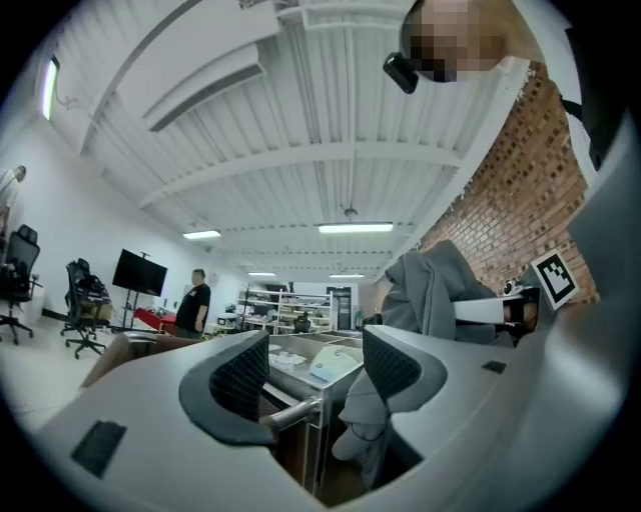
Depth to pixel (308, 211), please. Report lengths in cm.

Approx. 275.0 cm

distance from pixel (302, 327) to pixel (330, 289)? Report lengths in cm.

Approx. 166.4 cm

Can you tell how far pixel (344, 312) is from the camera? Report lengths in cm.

Approx. 515.1 cm

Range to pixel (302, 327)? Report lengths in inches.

Approx. 166.8 in

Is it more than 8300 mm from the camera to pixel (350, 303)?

Nope

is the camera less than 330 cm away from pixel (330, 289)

Nope

